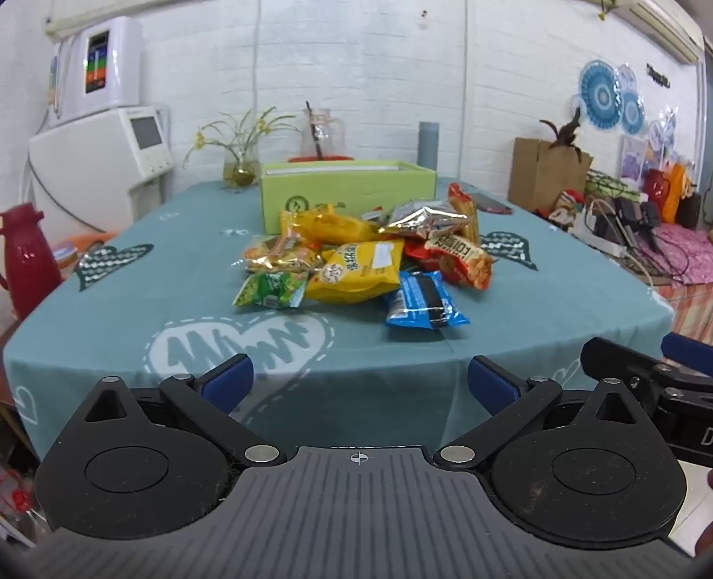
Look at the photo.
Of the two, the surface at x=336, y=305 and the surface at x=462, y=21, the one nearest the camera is the surface at x=336, y=305.
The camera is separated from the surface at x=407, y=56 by 34.8 inches.
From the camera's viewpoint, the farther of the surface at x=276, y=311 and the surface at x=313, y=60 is the surface at x=313, y=60.
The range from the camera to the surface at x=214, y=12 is 28.1 inches.
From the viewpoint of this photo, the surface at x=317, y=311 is 12.3 inches away.
